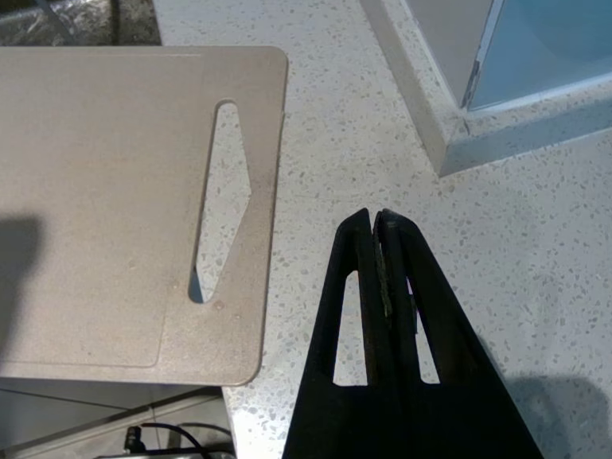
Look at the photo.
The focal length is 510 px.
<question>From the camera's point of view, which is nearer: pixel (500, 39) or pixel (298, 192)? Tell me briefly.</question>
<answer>pixel (500, 39)</answer>
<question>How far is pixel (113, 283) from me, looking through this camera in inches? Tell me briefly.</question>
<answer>Approximately 14.2 inches.</answer>
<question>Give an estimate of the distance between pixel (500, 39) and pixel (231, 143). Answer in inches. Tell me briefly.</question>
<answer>approx 8.1 inches</answer>
